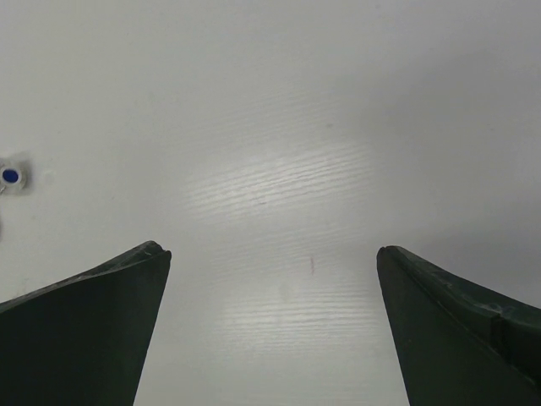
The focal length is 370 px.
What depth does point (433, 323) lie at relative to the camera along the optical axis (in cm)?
9.5

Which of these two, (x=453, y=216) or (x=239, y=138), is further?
(x=239, y=138)

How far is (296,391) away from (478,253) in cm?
18.5

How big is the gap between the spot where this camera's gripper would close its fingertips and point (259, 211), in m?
0.166

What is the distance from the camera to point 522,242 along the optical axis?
0.254 meters

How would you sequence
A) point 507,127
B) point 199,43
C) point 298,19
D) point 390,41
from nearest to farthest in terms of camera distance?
point 507,127
point 390,41
point 298,19
point 199,43

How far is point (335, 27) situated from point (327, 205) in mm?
144

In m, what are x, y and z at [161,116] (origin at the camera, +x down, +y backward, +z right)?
(-0.081, -0.343, -0.102)

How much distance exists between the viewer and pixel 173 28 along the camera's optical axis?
337 millimetres

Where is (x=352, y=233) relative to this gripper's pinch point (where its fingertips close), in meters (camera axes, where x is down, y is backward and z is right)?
(0.007, -0.142, 0.065)

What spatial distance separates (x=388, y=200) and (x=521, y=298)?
11.5 centimetres

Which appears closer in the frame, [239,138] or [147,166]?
[239,138]

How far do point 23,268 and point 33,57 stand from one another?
0.748 feet

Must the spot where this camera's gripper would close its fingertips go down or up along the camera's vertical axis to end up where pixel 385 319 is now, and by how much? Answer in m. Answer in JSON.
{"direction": "down", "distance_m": 0.074}

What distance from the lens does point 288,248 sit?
0.307 metres

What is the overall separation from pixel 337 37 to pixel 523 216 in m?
0.194

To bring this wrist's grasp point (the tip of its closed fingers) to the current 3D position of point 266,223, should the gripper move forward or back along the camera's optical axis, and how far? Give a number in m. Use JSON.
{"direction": "forward", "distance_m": 0.163}

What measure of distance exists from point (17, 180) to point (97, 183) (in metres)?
0.091

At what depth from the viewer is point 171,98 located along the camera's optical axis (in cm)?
33.9

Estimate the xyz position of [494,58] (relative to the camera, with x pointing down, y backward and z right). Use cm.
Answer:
(-10.4, -25.7, 16.2)

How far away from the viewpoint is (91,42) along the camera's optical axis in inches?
14.43

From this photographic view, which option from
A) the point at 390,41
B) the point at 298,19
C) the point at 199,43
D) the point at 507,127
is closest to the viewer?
the point at 507,127

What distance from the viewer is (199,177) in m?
0.332

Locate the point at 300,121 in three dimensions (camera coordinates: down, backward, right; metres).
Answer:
(-0.068, -0.302, 0.025)

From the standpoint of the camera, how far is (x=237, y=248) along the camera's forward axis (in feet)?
1.056

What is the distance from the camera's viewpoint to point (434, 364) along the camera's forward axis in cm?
9.5
